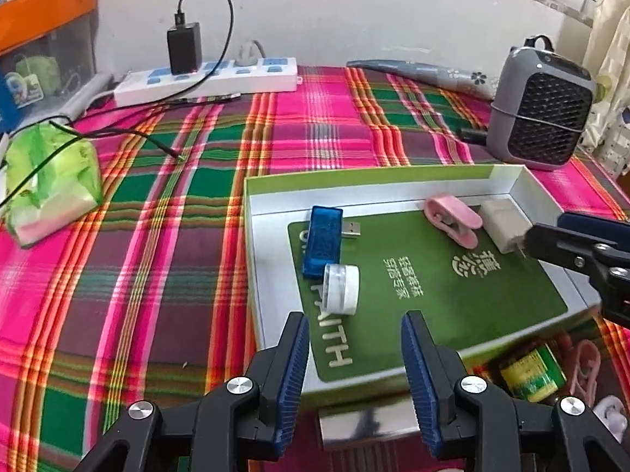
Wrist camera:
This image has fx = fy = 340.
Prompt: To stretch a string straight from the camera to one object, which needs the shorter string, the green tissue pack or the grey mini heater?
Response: The green tissue pack.

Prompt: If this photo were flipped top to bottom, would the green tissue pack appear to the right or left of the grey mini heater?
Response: Left.

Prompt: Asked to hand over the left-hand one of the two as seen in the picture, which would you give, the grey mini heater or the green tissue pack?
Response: The green tissue pack.

